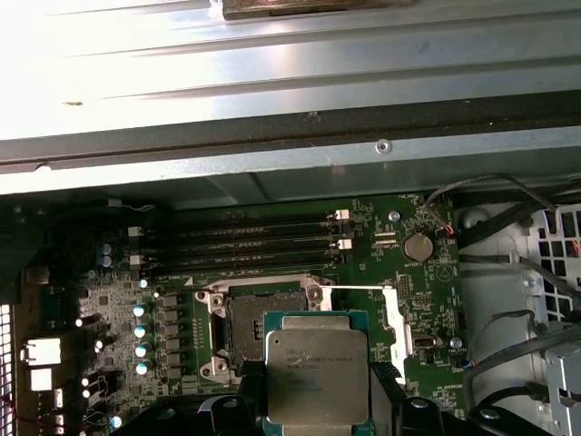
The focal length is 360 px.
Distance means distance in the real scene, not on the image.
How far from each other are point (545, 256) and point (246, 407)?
0.25m

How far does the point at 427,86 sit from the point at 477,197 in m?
0.10

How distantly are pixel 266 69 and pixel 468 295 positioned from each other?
239 mm

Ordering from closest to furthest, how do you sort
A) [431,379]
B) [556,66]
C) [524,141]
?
[524,141], [431,379], [556,66]

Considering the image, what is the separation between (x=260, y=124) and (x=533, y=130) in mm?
90

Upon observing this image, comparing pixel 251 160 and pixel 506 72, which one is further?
pixel 506 72

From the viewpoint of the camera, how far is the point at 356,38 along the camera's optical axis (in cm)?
28.9

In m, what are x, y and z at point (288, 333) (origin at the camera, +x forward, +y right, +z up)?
(0.145, -0.001, -0.045)

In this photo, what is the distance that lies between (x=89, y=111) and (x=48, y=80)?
0.04m

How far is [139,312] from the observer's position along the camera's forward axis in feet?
0.84

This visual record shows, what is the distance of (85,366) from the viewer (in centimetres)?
26.2

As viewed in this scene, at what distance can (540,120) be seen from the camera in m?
0.12

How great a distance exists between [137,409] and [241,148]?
0.23 metres

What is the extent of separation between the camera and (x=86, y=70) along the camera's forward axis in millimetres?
296

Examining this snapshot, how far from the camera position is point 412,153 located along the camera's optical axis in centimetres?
11.8

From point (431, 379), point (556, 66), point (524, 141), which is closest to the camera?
point (524, 141)

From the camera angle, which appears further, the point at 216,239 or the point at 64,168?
the point at 216,239

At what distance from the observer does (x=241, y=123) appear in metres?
0.12

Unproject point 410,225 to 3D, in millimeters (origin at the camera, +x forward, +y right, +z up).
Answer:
(263, 88, -2)

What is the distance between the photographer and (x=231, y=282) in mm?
263

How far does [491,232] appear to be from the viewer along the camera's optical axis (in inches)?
10.60

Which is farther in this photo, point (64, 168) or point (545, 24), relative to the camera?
point (545, 24)

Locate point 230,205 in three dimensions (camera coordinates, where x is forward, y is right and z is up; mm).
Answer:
(264, -44, 13)
